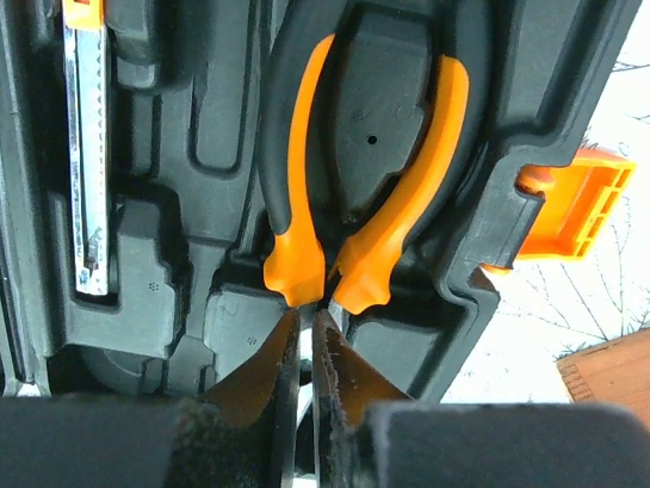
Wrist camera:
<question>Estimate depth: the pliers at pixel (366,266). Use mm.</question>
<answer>145 millimeters</answer>
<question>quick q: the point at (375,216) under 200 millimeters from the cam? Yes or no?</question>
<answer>yes</answer>
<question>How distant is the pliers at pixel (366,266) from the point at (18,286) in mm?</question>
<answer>113 millimeters</answer>
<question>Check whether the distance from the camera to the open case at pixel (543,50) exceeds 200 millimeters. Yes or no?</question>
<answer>no</answer>
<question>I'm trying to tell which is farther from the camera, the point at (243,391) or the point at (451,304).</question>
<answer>the point at (451,304)</answer>
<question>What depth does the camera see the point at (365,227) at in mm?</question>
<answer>148 millimeters</answer>
